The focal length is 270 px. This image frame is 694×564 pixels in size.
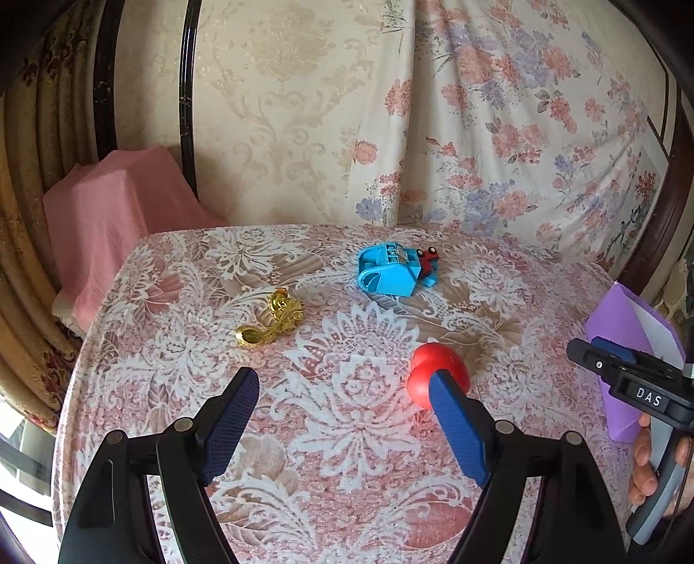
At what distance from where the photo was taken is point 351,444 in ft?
0.698

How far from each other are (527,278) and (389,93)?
47.8 centimetres

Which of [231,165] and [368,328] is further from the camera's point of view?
[231,165]

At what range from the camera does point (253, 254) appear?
38.3 centimetres

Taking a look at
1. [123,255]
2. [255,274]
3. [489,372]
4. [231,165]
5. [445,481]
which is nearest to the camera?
[445,481]

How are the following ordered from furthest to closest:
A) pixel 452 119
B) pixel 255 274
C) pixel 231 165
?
pixel 231 165 → pixel 452 119 → pixel 255 274

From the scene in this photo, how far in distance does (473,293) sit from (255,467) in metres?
0.369

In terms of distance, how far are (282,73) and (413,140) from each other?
1.228ft

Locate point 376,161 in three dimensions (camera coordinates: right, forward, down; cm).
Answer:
(7.9, 55.7, -32.1)

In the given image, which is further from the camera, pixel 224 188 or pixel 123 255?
pixel 224 188

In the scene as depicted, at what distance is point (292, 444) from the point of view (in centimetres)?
20.6

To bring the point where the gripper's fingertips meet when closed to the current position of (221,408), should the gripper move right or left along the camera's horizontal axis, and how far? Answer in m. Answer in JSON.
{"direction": "left", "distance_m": 0.041}

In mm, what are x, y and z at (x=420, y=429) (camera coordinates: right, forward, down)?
(74, 228, 124)

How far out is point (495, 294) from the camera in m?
0.386

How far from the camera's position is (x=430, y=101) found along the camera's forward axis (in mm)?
482

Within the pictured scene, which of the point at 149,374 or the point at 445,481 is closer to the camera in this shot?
the point at 445,481

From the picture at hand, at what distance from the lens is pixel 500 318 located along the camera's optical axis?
346 millimetres

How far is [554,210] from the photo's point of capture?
69.3 centimetres

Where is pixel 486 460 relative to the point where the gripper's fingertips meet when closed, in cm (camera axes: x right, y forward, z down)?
(4.2, -7.1, 1.2)

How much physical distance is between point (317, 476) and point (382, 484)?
0.056 meters

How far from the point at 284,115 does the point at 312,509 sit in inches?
30.17

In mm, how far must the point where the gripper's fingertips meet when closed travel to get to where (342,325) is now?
179

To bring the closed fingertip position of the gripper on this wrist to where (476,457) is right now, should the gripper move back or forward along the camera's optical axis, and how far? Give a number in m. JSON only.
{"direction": "back", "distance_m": 0.066}

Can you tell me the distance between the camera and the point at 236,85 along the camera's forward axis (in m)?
0.477

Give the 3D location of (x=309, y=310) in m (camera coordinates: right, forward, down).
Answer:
(-0.040, 0.318, 0.013)

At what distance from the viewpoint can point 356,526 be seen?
0.159 metres

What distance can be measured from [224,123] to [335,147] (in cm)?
31.3
